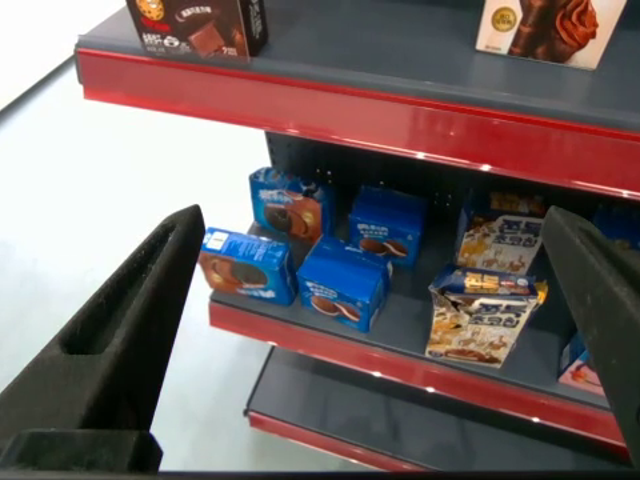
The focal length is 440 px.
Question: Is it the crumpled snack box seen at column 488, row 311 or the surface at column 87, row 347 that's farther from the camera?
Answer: The crumpled snack box seen at column 488, row 311.

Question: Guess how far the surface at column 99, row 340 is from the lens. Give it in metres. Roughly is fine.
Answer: 0.09 m.

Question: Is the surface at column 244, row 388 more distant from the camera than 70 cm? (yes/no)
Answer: Yes.

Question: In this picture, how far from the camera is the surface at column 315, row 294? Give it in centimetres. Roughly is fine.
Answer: 61 cm.

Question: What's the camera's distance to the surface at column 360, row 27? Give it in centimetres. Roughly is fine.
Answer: 35 cm.

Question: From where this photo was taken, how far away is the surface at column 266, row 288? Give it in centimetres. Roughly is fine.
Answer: 64 cm.

